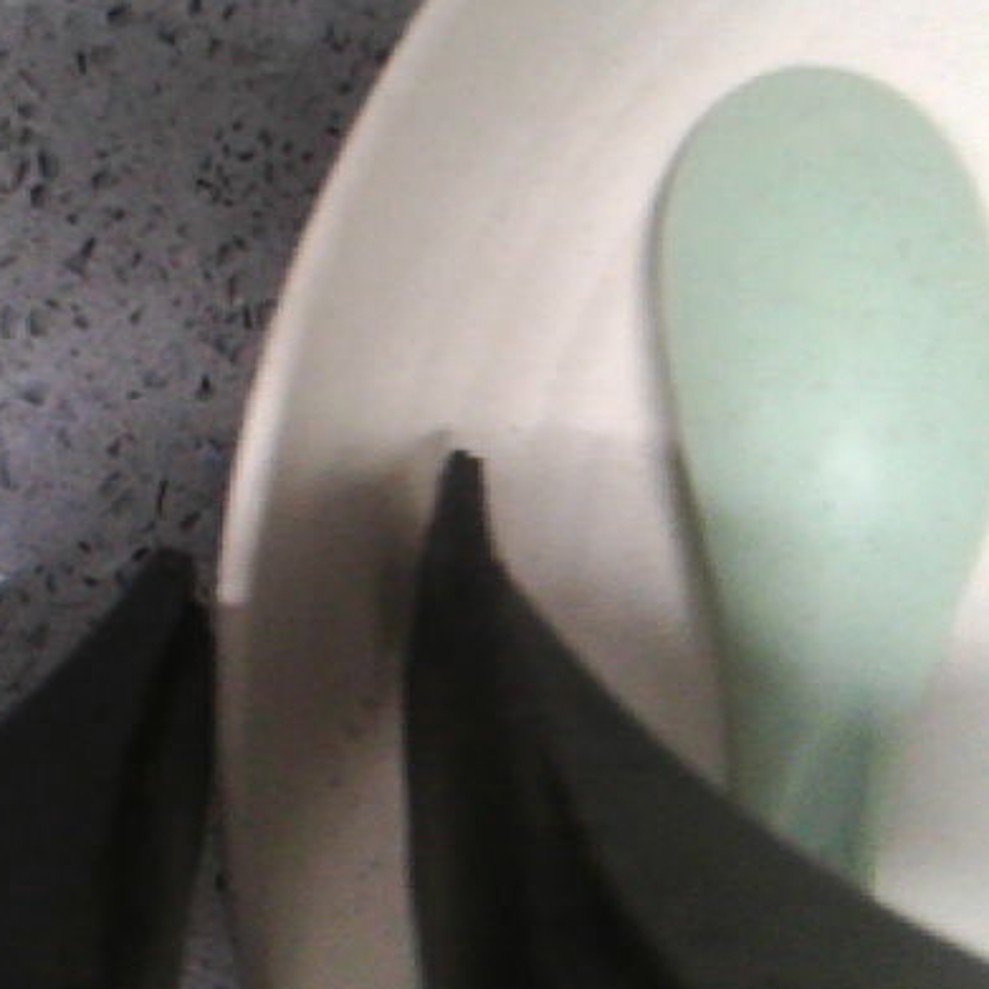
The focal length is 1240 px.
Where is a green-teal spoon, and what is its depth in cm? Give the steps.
Position in the image: (830, 287)
Endpoints: (794, 68), (895, 726)
Size in the image = √((895 − 794)² + (726 − 68)²) = 666 px
Real size ≈ 7.3 cm
Depth = focal length × real size ÷ size in the image = 1240 × 7.3 ÷ 666 = 13.6 cm
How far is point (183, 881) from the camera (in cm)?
10.6
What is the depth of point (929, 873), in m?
0.14
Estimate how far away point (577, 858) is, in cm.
7.7
